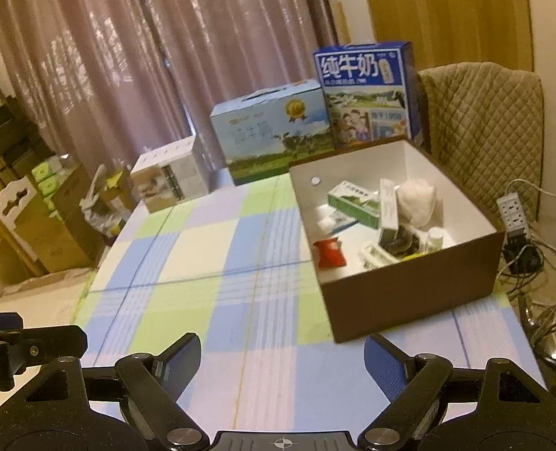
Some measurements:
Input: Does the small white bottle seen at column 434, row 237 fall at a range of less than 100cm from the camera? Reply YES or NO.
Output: YES.
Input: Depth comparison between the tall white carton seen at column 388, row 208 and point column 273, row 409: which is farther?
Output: The tall white carton seen at column 388, row 208.
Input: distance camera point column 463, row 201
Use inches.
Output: 17.7in.
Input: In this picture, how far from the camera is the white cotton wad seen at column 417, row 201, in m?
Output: 0.531m.
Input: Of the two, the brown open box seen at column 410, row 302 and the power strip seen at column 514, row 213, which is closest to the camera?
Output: The brown open box.
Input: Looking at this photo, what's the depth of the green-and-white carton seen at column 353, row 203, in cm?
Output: 60.8cm.
